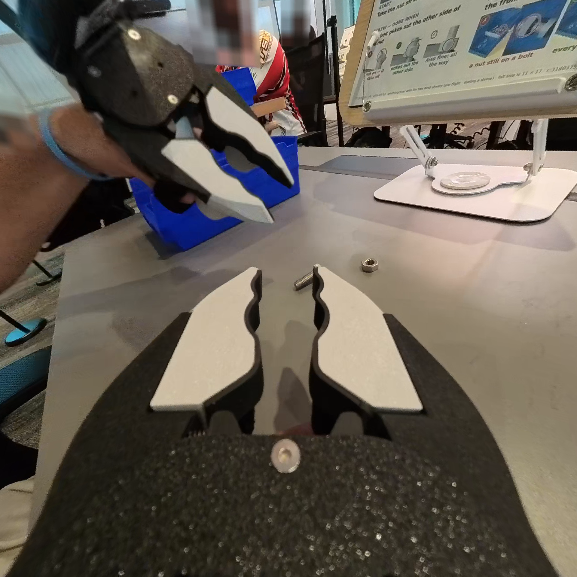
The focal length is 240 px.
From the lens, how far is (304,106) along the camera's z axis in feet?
4.88

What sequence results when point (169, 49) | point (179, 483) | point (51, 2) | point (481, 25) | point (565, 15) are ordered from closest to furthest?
1. point (179, 483)
2. point (51, 2)
3. point (169, 49)
4. point (565, 15)
5. point (481, 25)

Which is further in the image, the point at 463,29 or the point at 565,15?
the point at 463,29

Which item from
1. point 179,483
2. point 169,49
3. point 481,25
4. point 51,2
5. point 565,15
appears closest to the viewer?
point 179,483

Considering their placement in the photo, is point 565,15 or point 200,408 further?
point 565,15

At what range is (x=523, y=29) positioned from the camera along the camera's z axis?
0.701 feet

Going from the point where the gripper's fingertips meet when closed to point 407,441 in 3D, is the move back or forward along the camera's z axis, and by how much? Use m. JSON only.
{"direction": "back", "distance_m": 0.088}

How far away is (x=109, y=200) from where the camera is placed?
820 mm

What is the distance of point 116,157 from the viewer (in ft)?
0.68

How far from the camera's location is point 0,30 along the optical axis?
2.97 metres

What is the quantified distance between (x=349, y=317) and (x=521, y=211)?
0.34 m

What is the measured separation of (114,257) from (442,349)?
54.2 cm

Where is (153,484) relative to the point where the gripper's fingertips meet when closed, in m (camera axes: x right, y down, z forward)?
(-0.025, 0.046, -0.098)

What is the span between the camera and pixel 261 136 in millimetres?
201

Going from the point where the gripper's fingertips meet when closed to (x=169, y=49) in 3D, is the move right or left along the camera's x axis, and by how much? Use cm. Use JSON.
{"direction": "left", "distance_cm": 8.2}

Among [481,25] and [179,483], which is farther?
[481,25]

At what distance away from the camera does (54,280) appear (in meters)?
2.31

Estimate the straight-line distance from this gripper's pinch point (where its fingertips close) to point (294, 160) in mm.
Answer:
394

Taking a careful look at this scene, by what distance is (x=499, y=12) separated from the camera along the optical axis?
0.22 m

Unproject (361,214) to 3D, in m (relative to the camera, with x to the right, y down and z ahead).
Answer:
(0.115, -0.116, 0.380)

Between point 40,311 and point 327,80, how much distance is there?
2765 millimetres

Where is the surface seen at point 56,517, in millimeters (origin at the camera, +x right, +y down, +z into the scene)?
(-42, 42, 44)

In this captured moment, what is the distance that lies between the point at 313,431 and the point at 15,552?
0.29 m

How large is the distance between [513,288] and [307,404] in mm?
207

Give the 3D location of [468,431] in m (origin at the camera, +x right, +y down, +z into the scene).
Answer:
(0.043, 0.034, 0.058)

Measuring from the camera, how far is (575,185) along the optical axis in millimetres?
310

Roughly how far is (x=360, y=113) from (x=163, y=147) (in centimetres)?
29.8
